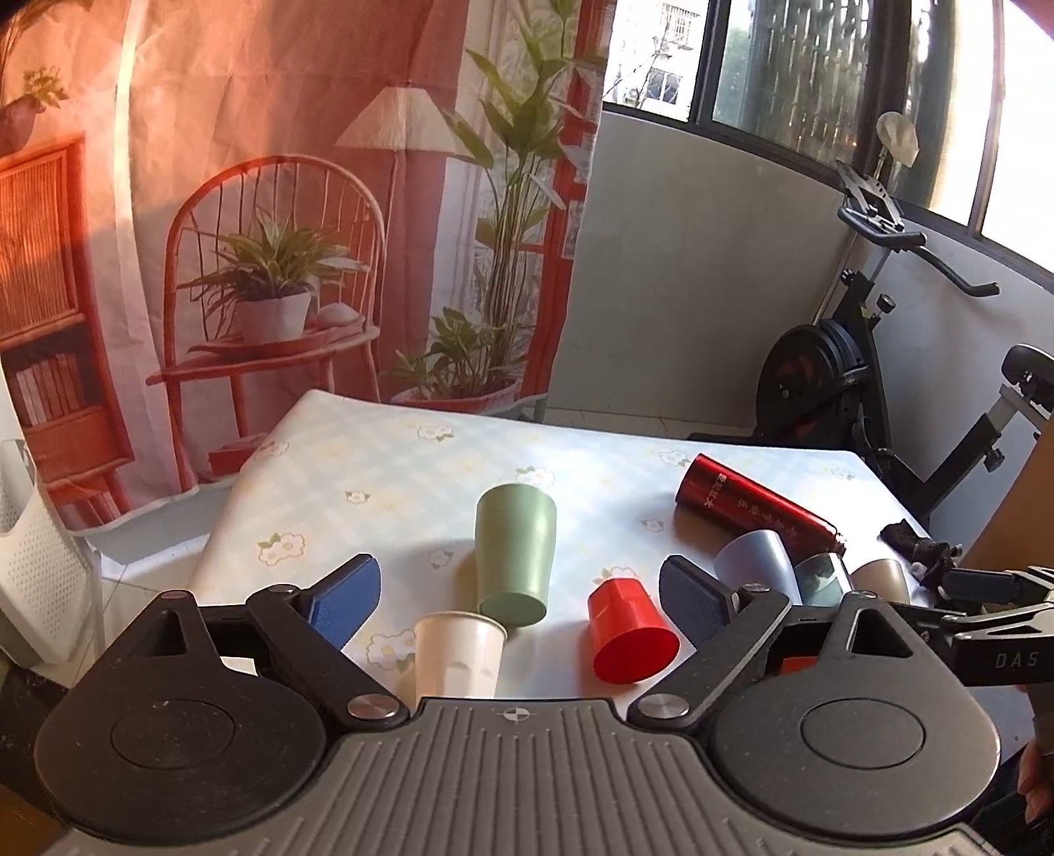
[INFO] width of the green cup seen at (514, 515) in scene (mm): 61
